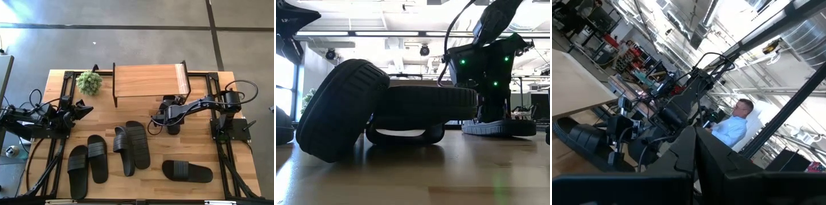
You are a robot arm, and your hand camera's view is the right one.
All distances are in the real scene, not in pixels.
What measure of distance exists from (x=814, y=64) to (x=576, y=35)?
5.060 meters

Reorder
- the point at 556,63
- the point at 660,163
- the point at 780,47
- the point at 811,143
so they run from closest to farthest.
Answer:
the point at 660,163 < the point at 556,63 < the point at 780,47 < the point at 811,143

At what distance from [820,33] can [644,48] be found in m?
3.965

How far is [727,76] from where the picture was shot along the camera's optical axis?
5.236 meters

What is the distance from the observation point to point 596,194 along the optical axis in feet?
0.112

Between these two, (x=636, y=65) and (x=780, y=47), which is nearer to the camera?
(x=780, y=47)

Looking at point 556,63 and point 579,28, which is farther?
point 579,28

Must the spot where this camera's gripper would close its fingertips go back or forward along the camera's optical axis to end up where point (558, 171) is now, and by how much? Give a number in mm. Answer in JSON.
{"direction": "forward", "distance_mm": 246}

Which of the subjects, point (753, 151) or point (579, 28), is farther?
point (579, 28)

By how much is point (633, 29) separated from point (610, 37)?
25.47 inches

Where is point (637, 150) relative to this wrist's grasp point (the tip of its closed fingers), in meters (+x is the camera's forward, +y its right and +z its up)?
(0.339, -0.133, -0.097)

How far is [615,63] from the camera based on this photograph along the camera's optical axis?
4841 mm

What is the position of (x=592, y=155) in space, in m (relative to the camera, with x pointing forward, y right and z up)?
(0.451, -0.244, -0.133)

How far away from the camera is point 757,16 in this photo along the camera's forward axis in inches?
111.41

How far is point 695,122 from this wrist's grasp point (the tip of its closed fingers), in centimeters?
37.2

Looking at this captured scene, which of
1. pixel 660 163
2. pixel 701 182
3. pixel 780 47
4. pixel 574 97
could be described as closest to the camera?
pixel 660 163

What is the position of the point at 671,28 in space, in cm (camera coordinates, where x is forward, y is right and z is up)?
(502.6, -48.0, 201.3)

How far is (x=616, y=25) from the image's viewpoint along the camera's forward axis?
15.554ft

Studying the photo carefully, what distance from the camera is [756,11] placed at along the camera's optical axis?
2.614m

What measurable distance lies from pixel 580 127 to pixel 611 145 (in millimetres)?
97

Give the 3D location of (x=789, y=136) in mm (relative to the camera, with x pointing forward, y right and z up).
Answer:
(4518, 2402, -817)

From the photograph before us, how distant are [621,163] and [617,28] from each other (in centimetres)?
506.7

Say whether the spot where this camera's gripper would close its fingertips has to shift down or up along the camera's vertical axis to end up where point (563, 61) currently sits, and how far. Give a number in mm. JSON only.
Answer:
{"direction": "up", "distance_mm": 125}

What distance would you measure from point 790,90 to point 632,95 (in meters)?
3.519

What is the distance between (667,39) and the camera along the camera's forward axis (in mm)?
5025

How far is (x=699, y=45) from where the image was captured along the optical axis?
502.3cm

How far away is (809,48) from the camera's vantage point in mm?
2489
